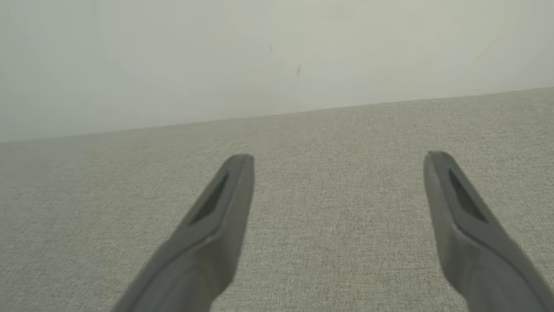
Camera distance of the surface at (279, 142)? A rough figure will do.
around 41 centimeters

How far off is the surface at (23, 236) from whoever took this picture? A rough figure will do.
around 35 centimeters

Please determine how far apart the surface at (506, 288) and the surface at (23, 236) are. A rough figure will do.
around 36 centimeters

